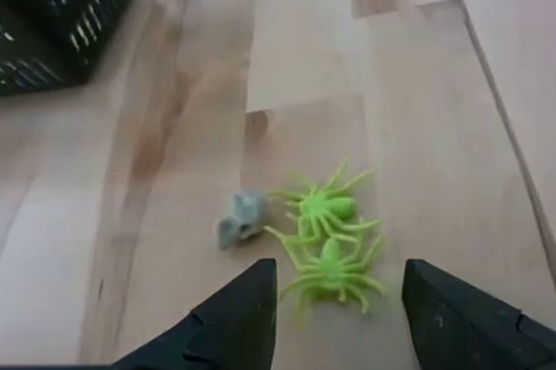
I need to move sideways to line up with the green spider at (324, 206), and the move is 0.004 metres left.
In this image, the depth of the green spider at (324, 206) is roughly 0.124 metres.
